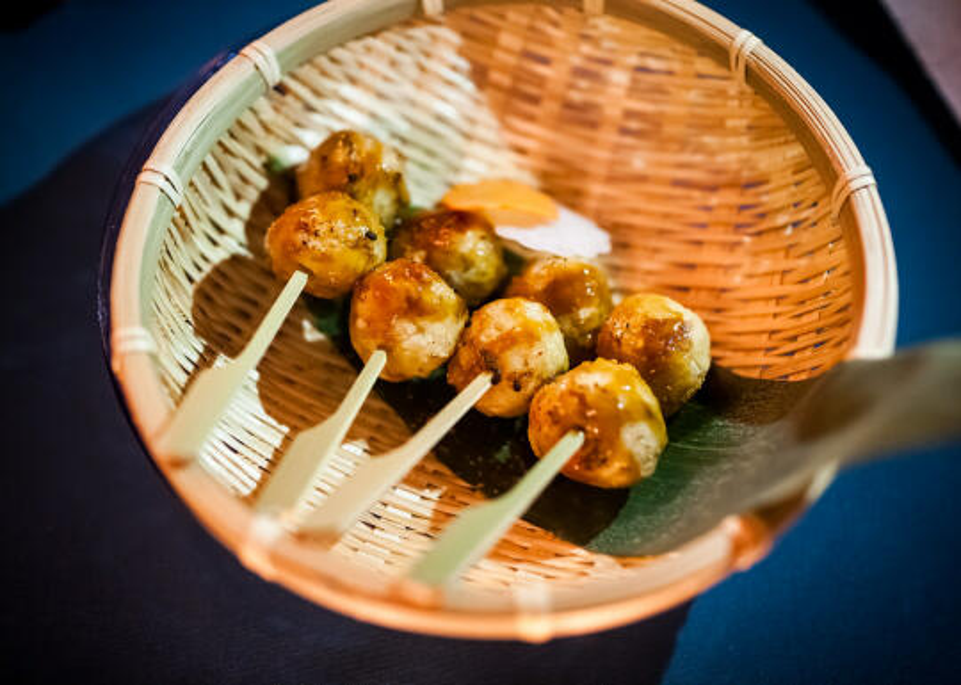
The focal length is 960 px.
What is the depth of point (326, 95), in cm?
32.7
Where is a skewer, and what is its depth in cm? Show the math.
Position in the image: (388, 467)
Edge pixels: (308, 534), (490, 379)
Apparent size = sqrt((490 - 308)**2 + (534 - 379)**2) = 239 px
Actual size ~ 5.4 cm
Depth = focal length * actual size / apparent size = 960 * 5.4 / 239 = 21.7 cm
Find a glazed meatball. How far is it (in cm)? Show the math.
Position in the image: (600, 422)
Edge pixels: (541, 388), (659, 456)
Apparent size = sqrt((659 - 541)**2 + (456 - 388)**2) = 136 px
Actual size ~ 3.5 cm
Depth = focal length * actual size / apparent size = 960 * 3.5 / 136 = 24.7 cm
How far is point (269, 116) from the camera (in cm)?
31.3
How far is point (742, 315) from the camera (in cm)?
29.8
